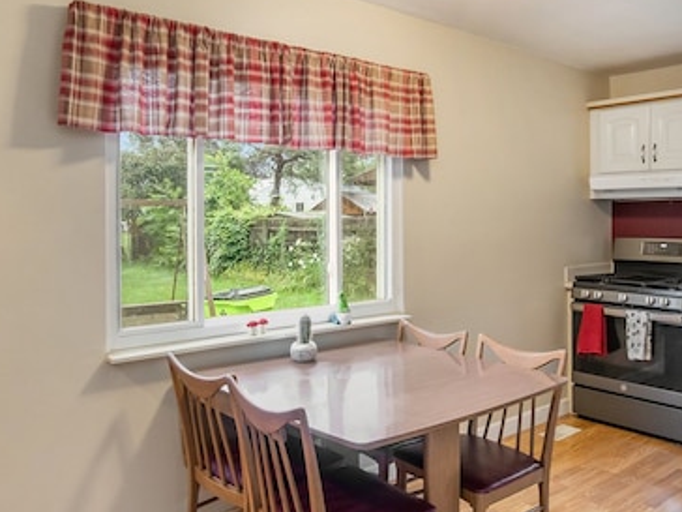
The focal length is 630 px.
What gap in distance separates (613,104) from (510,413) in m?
2.27

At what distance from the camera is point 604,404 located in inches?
162

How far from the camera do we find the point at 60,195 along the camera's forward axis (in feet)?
7.85

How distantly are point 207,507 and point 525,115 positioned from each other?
9.73 feet

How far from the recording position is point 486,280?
3864 mm

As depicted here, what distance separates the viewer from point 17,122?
2294 millimetres

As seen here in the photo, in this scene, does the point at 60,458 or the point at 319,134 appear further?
the point at 319,134

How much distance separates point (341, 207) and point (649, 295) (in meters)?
2.04

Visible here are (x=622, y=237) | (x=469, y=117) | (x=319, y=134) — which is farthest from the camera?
(x=622, y=237)

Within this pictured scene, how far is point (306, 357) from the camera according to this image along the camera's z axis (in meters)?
2.80

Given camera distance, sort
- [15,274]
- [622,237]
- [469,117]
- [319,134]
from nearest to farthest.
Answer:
1. [15,274]
2. [319,134]
3. [469,117]
4. [622,237]

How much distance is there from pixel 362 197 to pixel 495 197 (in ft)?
3.34

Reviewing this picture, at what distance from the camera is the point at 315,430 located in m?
1.94

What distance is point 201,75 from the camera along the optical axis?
2.57 metres

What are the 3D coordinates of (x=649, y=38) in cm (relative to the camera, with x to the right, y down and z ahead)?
(191, -135, 371)

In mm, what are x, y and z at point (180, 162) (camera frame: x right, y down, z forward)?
(-675, -402, 2710)

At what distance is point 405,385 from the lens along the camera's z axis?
2.43 metres

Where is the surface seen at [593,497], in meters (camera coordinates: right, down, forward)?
(1.26, 1.20, 3.12)

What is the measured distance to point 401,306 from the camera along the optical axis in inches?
135

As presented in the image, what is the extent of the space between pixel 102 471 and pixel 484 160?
2.62 m

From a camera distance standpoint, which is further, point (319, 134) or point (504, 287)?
point (504, 287)

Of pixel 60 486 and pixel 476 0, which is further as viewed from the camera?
pixel 476 0

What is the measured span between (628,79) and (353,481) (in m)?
3.79
